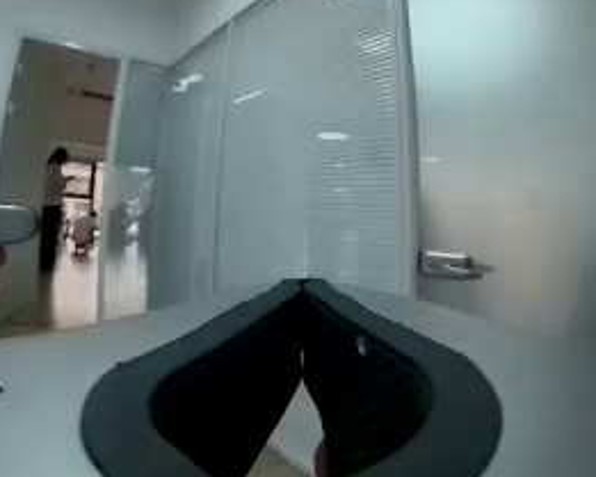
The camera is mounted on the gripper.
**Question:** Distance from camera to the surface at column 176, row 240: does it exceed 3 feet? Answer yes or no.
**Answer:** Yes.

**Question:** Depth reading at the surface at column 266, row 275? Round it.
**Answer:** Approx. 5 feet.

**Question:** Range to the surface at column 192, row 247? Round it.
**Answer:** Approx. 7 feet.

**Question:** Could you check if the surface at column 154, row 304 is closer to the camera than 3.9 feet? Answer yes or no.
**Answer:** No.

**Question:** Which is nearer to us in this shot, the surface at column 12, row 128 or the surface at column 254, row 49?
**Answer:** The surface at column 254, row 49.

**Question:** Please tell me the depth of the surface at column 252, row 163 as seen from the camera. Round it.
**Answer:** Approx. 6 feet.

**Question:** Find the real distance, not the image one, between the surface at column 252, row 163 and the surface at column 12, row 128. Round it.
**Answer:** Approx. 6 feet.

